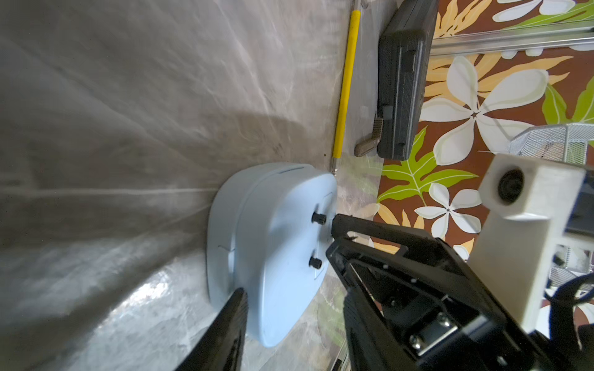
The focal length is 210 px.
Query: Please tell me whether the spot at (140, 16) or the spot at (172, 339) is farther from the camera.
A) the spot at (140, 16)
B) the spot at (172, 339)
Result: B
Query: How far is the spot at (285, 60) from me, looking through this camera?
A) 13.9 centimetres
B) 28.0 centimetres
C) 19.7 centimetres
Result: A
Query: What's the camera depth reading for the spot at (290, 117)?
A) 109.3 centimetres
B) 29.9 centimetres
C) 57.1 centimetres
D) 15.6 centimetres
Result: D
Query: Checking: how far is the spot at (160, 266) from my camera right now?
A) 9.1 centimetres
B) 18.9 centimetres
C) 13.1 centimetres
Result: A
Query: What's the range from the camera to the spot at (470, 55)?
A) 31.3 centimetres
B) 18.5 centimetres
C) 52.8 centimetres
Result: C
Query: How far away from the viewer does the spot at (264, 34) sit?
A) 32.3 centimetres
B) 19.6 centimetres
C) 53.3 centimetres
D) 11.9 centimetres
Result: D
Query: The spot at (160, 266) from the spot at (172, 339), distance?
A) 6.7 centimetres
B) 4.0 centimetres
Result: B
